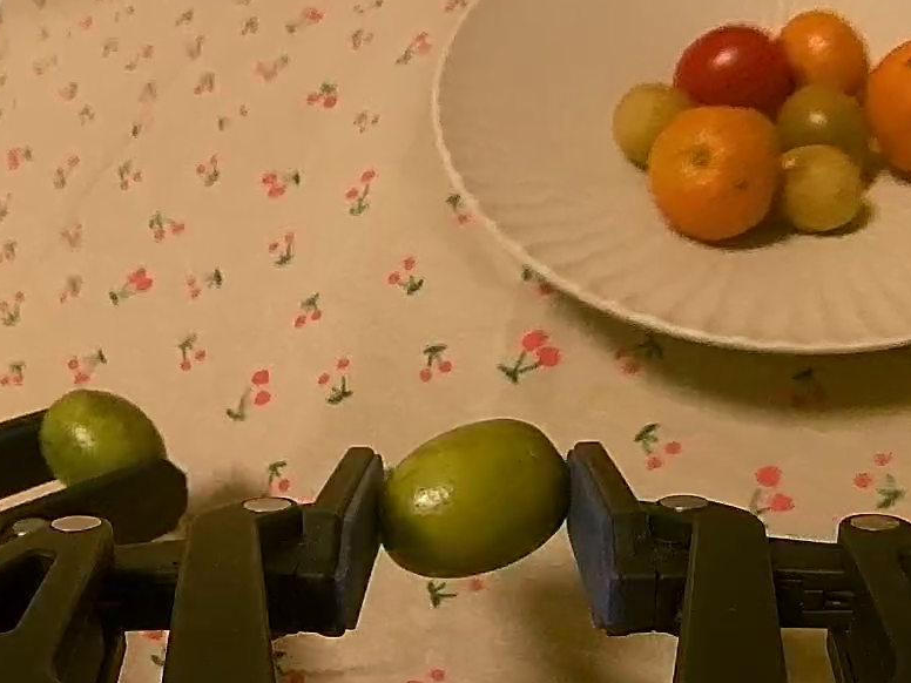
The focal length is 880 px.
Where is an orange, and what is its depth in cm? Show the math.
Position in the image: (713, 168)
Opposite edges: (713, 107), (713, 242)
Span in the image = 242 - 107 = 135 px
Real span ≈ 3.6 cm
Distance = focal length * real span / span in the image = 880 * 3.6 / 135 = 23.5 cm
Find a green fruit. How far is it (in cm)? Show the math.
Position in the image: (478, 496)
Opposite edges: (443, 433), (501, 567)
Span in the image = sqrt((501 - 443)^2 + (567 - 433)^2) = 146 px
Real span ≈ 2.2 cm
Distance = focal length * real span / span in the image = 880 * 2.2 / 146 = 13.3 cm
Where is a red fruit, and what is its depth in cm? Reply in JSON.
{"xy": [733, 67], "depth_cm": 26.0}
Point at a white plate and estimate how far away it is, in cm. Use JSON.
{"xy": [608, 4], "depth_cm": 30.3}
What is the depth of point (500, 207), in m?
0.232
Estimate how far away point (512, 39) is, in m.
0.287
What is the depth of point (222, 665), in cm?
6.5
